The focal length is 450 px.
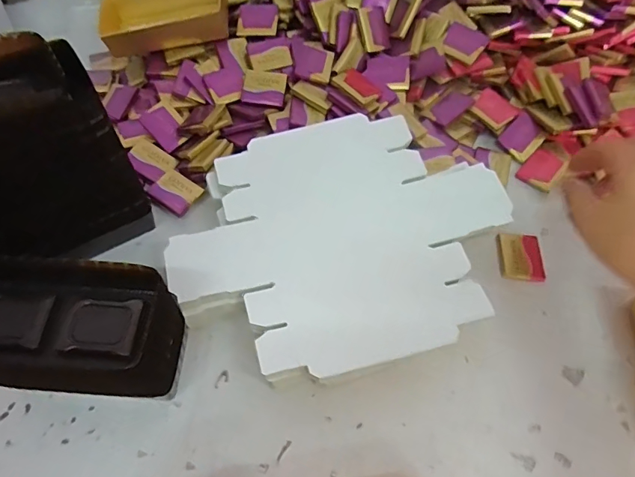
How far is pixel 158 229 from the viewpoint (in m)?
0.36

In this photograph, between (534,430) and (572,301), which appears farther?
(572,301)

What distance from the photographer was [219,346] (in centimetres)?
31.2

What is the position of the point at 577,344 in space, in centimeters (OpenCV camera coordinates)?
(18.7, 7.6, 33.2)

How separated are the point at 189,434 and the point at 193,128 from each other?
0.798 ft

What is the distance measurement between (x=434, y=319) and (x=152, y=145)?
27.4 centimetres

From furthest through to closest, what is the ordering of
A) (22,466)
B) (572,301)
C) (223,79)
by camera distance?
(223,79)
(572,301)
(22,466)

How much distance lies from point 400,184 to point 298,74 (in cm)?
14.8

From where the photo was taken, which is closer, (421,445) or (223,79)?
(421,445)

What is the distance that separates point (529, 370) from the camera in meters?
0.32

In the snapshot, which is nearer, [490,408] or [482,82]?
[490,408]

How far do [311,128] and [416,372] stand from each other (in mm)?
202

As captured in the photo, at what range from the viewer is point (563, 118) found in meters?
0.41

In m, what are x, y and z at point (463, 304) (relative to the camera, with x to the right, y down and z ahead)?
(0.097, 0.044, 0.303)

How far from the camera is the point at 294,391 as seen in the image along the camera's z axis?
0.30 m

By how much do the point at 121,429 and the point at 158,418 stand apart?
0.078ft

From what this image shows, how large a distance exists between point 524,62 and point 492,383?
292mm

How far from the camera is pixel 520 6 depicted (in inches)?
17.05

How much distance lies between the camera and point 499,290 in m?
0.35

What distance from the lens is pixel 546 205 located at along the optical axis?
0.39 meters

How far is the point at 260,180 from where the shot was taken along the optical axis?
0.34 m

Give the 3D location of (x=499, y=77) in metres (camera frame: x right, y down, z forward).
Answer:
(0.172, -0.153, 0.434)

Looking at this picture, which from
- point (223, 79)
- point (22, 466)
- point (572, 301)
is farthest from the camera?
point (223, 79)
